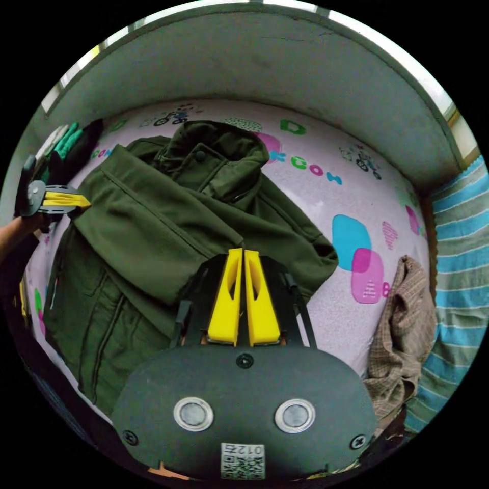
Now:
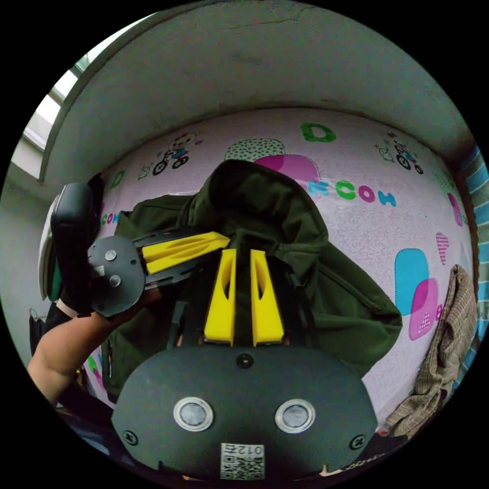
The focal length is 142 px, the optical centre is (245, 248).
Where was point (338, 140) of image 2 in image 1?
[307, 136]
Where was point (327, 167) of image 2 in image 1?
[290, 147]
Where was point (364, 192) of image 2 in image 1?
[314, 168]
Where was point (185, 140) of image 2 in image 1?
[188, 108]
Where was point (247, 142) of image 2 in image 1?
[236, 120]
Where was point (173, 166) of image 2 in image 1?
[173, 123]
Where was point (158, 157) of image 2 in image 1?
[162, 114]
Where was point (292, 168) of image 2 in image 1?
hidden
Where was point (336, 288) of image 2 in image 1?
[274, 214]
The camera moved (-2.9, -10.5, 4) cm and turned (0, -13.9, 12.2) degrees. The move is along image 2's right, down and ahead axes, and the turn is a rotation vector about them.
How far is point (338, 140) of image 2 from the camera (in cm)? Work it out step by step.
In image 1: (307, 136)
Lens distortion: too large to triangulate
Estimated depth ~ 19.1 cm
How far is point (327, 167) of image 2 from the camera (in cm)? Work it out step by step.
In image 1: (290, 147)
Lens distortion: too large to triangulate
Estimated depth ~ 18.3 cm
